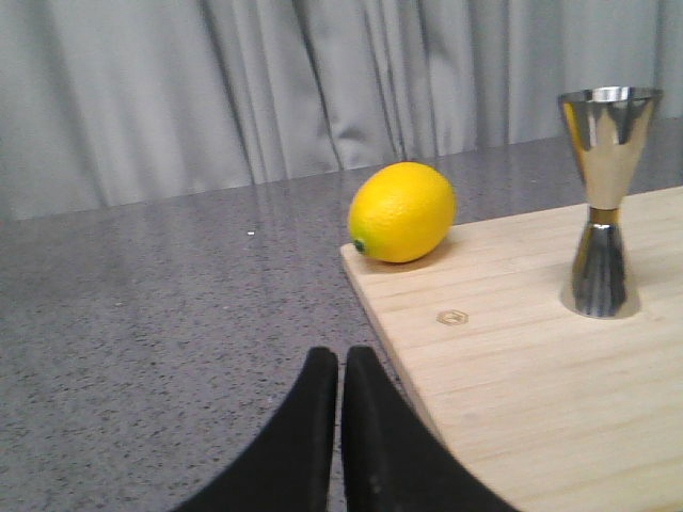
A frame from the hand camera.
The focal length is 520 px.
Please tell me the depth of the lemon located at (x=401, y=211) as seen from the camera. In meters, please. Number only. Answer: 0.341
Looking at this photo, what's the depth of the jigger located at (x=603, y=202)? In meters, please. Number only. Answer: 0.273
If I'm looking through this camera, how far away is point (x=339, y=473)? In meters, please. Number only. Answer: 0.108
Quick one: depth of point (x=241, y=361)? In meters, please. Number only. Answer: 0.317
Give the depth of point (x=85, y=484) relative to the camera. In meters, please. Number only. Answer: 0.238
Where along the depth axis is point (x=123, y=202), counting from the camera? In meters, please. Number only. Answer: 0.707
